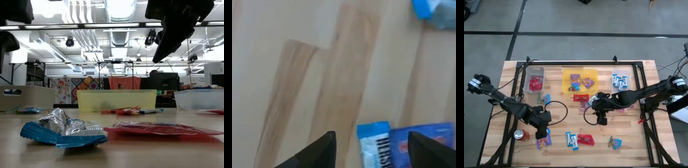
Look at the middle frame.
Laterally, the purple packet @ x=401, y=156 lies away from the gripper tips by 37mm to the right.
The purple packet @ x=401, y=156 appears at a camera distance of 196mm.
The end-effector-frame vertical offset from the gripper line to the purple packet @ x=401, y=156 comes out to 60mm down.
